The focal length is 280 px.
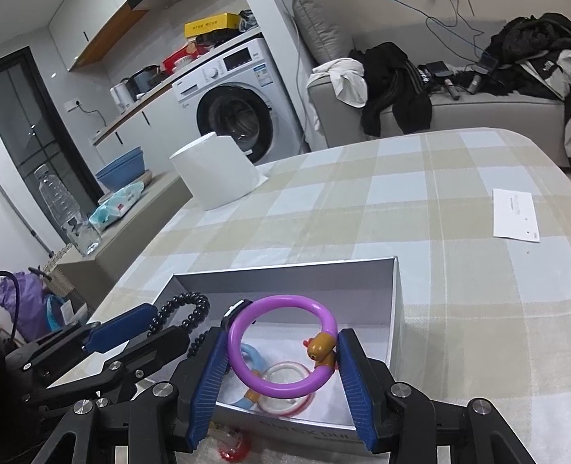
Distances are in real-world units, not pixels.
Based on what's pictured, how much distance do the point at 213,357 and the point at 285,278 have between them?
0.101 m

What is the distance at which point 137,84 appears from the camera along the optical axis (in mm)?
1583

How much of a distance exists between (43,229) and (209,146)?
1.348 metres

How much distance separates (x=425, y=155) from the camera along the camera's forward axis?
37.6cm

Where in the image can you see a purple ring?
(275, 386)

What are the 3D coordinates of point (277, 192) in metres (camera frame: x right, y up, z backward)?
(-0.012, 0.064, -0.452)

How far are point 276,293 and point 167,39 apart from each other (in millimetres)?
2380

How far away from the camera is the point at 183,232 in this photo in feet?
1.541

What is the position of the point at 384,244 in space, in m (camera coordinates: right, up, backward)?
(0.095, -0.011, -0.259)

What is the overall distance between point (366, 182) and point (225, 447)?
346mm

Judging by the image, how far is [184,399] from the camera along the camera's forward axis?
2.63 inches

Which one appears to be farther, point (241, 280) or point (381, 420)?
point (241, 280)

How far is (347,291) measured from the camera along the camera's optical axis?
0.578 feet

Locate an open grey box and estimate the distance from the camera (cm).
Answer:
(286,271), 18.3 cm

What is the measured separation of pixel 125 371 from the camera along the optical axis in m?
0.112

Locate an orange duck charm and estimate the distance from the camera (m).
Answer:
(321,345), 0.105 m

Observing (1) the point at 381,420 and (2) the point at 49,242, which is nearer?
(1) the point at 381,420

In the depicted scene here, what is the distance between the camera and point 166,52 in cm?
178.5

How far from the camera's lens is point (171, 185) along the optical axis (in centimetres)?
61.9

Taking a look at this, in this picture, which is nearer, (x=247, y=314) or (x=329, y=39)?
(x=247, y=314)
